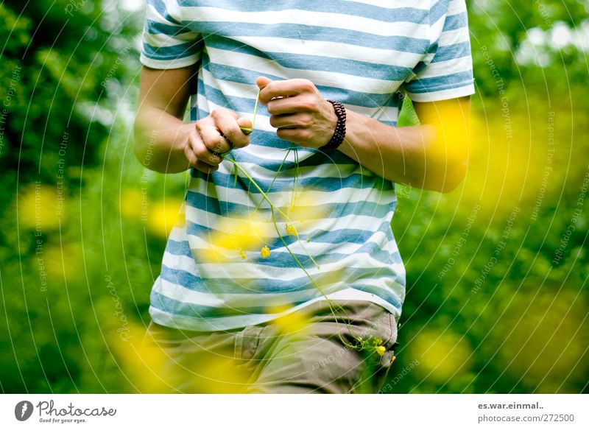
Along its longest axis, the beaded bracelet @ (339, 127) measures 0.06 m.
